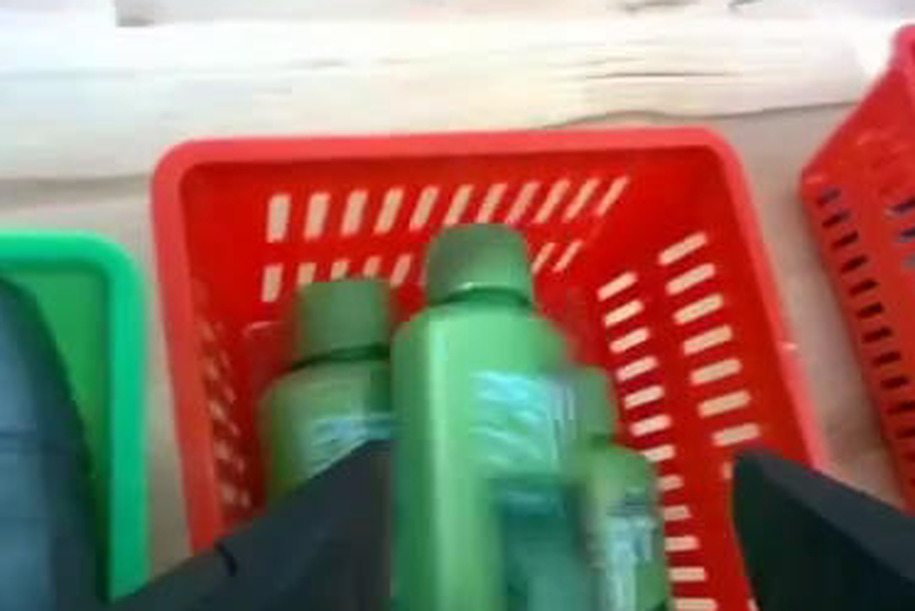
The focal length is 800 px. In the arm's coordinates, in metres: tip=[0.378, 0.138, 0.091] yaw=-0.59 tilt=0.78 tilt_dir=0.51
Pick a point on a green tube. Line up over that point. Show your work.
Green tube: at (489, 528)
Going straight down, the gripper lands at: (472, 506)
Error right in the image ≈ 0.004 m
Error up in the image ≈ -0.004 m
Image right, in the arm's axes = (cos(yaw), sin(yaw)) = (cos(-0.59), sin(-0.59)) = (0.831, -0.556)
Image up, in the arm's axes = (-sin(yaw), cos(yaw)) = (0.556, 0.831)
Move = error right · image right + error up · image up = 0.004 · (0.831, -0.556) + (-0.004) · (0.556, 0.831) = (0.001, -0.006) m
New position = tip + move = (0.378, 0.138) + (0.001, -0.006) = (0.379, 0.132) m
Distance to move = √(0.001² + (-0.006)²) = 0.006 m
Lined up already (within 0.02 m)? 0.006 < 0.02, so yes
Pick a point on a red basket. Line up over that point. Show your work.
Red basket: at (440, 209)
Going straight down, the gripper lands at: (472, 506)
Error right in the image ≈ -0.006 m
Error up in the image ≈ 0.059 m
Image right, in the arm's axes = (cos(yaw), sin(yaw)) = (cos(-0.59), sin(-0.59)) = (0.831, -0.556)
Image up, in the arm's axes = (-sin(yaw), cos(yaw)) = (0.556, 0.831)
Move = error right · image right + error up · image up = -0.006 · (0.831, -0.556) + 0.059 · (0.556, 0.831) = (0.028, 0.052) m
New position = tip + move = (0.378, 0.138) + (0.028, 0.052) = (0.406, 0.190) m
Distance to move = √(0.028² + 0.052²) = 0.059 m
Lined up already (within 0.02 m)? 0.059 ≥ 0.02, so no
